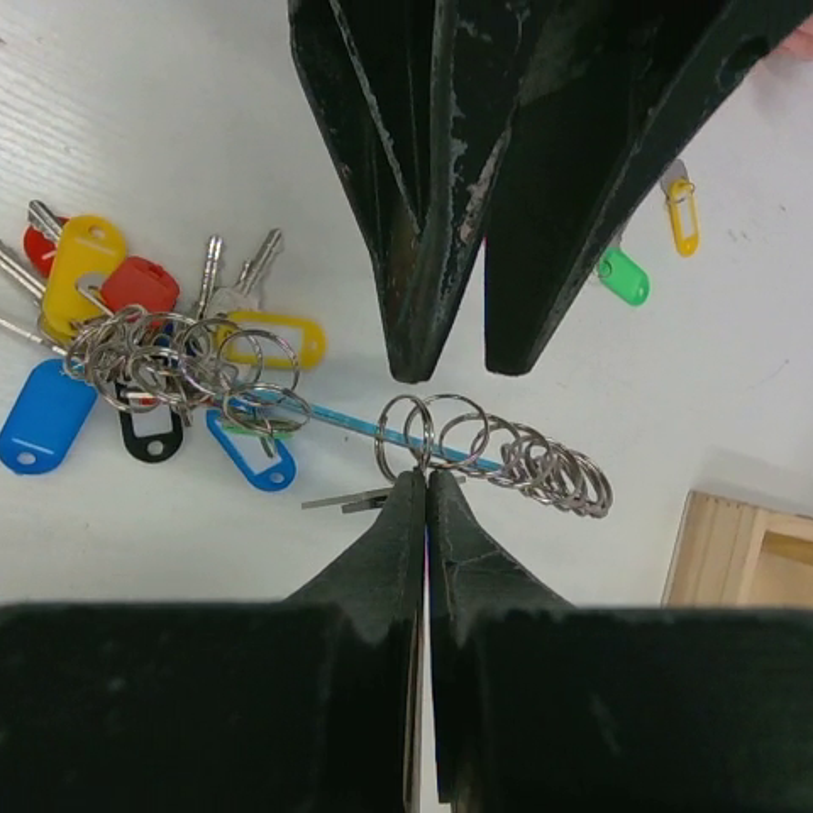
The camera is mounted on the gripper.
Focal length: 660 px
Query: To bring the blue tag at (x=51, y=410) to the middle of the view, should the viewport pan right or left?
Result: left
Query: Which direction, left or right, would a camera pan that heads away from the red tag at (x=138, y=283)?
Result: right
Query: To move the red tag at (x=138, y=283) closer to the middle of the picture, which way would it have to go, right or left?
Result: right
